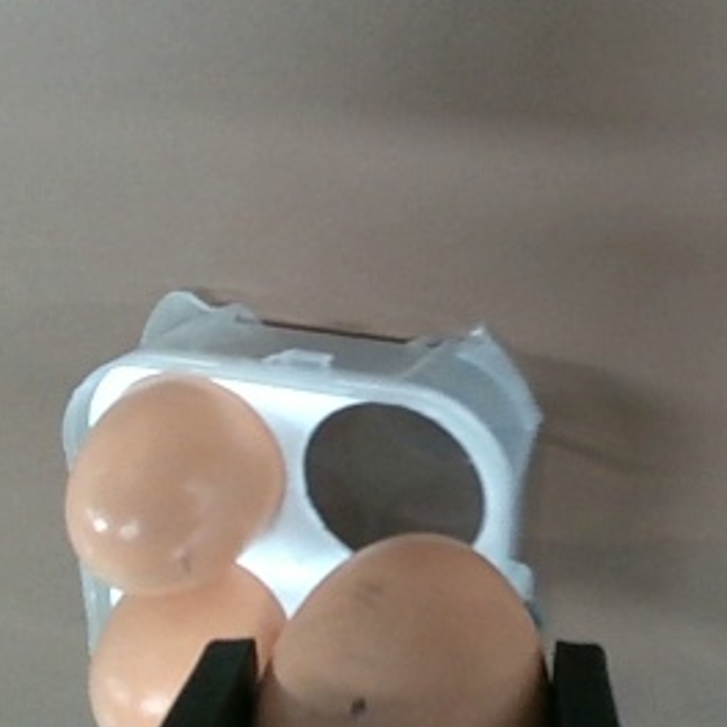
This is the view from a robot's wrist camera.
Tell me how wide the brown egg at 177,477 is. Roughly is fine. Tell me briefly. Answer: The width of the brown egg at 177,477 is 39 mm.
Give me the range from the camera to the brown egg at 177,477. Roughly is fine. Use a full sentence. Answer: Seen from the camera, the brown egg at 177,477 lies at a depth of 210 mm.
